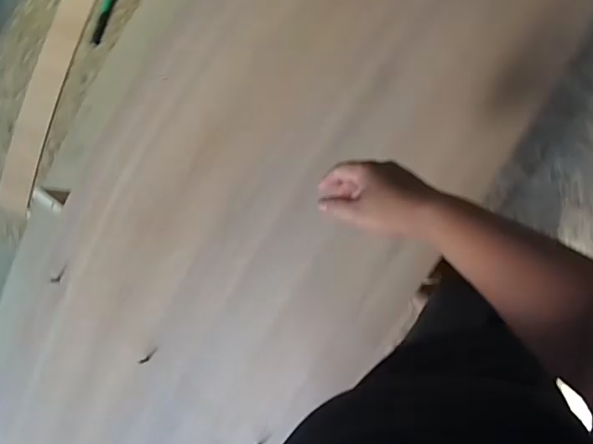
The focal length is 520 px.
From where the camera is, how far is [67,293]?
0.915 meters

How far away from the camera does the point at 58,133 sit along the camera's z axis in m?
1.566

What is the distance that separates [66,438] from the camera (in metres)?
0.906

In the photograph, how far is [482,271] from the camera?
0.405 metres

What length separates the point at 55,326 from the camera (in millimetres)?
925

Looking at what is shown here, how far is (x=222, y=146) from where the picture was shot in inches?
32.45

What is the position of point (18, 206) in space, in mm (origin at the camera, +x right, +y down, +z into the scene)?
(-949, -80, 1592)

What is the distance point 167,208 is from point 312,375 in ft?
1.194

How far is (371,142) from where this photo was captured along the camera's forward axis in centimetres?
74.7

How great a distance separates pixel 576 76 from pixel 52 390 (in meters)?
1.419

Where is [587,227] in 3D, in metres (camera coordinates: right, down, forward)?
(0.732, -0.003, 1.170)

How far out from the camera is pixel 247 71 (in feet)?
2.668

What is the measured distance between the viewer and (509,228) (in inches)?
15.76

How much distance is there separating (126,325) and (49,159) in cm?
98.1

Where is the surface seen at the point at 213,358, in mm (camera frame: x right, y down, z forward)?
(-137, 218, 816)
